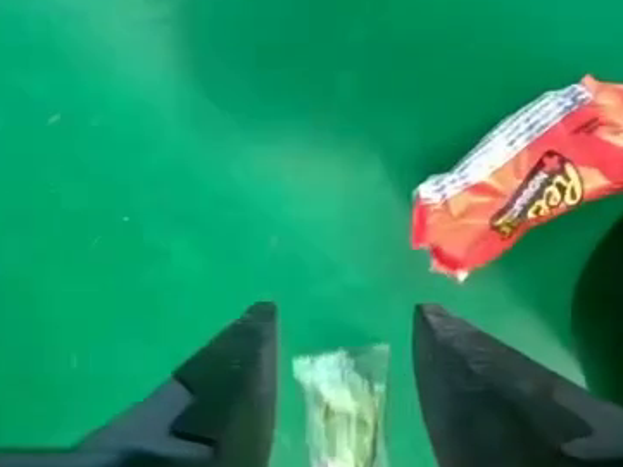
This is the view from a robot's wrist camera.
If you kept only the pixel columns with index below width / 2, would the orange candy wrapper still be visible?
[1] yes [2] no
[2] no
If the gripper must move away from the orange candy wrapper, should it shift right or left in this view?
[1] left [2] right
[1] left
